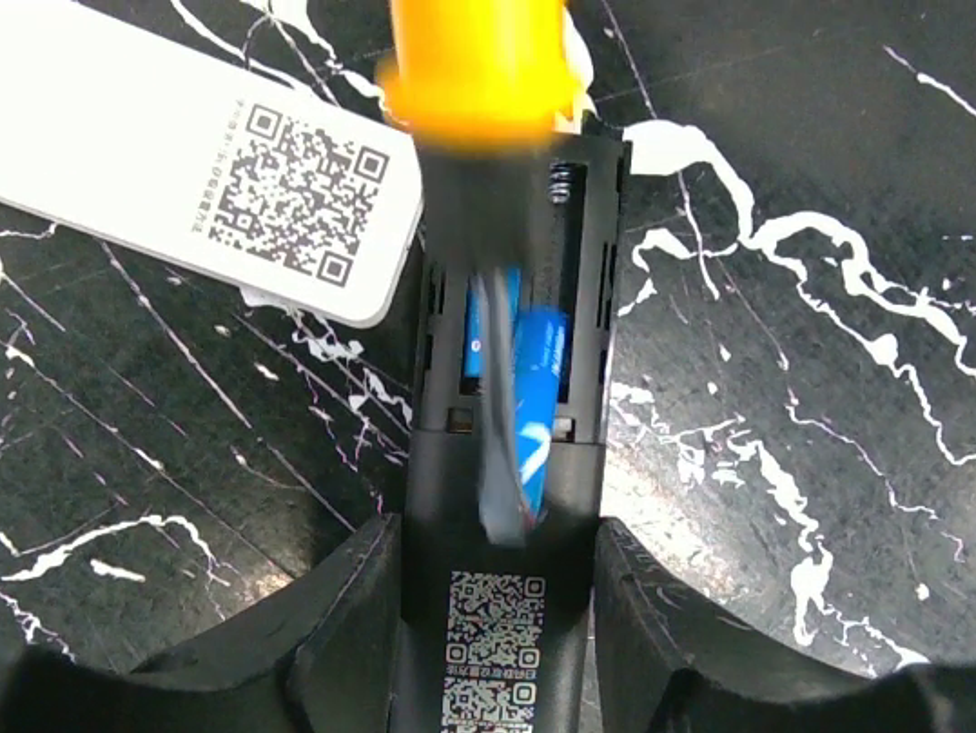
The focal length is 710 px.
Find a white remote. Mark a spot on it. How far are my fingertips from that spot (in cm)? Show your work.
Where the fingertips would meet: at (494, 534), depth: about 14.9 cm
White remote: at (62, 113), depth: about 13.7 cm
Forward = object depth - fingertip depth = 13.7 - 14.9 = -1.2 cm
Right of the fingertips: about -8.5 cm
Down from the fingertips: about -8.4 cm
Distance = sqrt(forward^2 + right^2 + down^2) = sqrt((-1.2)^2 + (-8.5)^2 + (-8.4)^2) = 12.0 cm
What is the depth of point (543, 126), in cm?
6.6
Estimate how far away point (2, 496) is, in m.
0.142
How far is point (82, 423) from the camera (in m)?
0.143
